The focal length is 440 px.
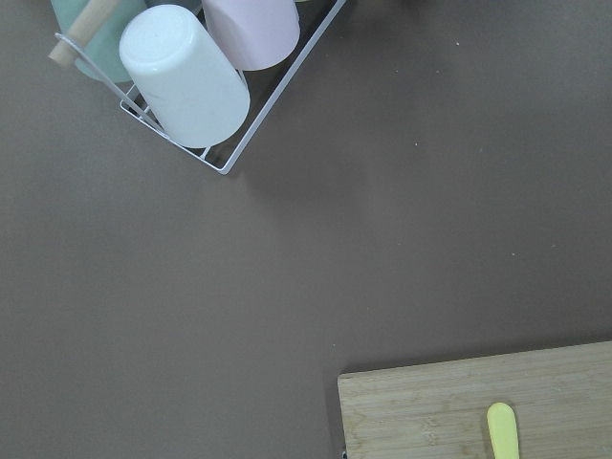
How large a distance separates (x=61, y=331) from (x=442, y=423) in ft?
1.175

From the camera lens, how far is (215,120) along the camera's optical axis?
33.0 centimetres

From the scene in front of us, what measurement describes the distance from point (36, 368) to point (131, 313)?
4.17 inches

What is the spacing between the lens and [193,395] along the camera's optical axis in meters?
0.406

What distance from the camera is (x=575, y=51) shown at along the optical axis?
42.1 cm

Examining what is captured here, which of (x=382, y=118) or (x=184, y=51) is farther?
(x=382, y=118)

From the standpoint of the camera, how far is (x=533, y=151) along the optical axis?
41.1cm

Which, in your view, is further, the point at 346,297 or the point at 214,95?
the point at 346,297

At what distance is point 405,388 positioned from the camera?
375 millimetres

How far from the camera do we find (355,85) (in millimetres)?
437

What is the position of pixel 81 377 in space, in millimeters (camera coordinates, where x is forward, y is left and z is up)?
(418, 212, -137)

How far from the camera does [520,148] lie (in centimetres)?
41.2

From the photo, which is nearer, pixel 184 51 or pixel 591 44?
pixel 184 51

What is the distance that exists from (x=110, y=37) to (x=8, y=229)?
0.245 m

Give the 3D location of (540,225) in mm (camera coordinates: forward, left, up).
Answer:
(400, -211, 6)

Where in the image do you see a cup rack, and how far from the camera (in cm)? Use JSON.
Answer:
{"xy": [226, 171], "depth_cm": 43.2}

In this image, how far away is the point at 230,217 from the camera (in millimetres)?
428

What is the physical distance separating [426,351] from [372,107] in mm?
233
